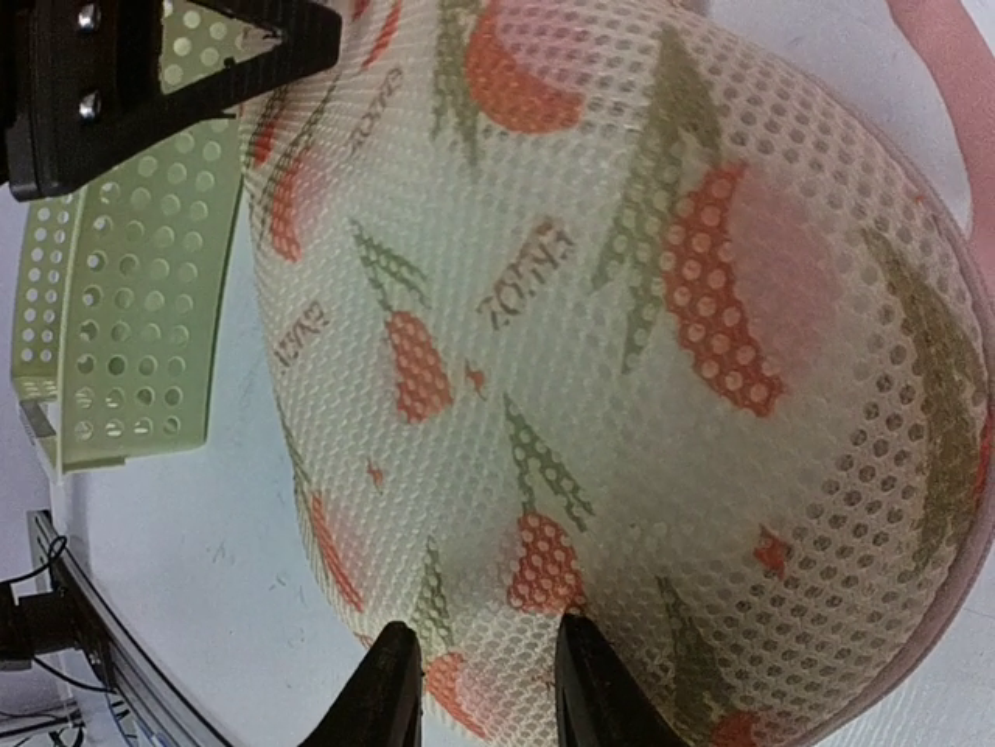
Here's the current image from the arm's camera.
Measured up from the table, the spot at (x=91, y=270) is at 7 centimeters.
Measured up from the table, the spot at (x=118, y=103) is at 10 centimeters.
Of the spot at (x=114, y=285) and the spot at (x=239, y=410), the spot at (x=114, y=285) is higher.
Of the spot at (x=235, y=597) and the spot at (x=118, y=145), the spot at (x=118, y=145) is higher.
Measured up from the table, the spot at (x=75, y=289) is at 8 centimeters.
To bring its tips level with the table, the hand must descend 5 centimeters.
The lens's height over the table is 13 centimeters.
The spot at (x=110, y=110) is 10 centimeters above the table.
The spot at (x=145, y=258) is 5 centimeters above the table.
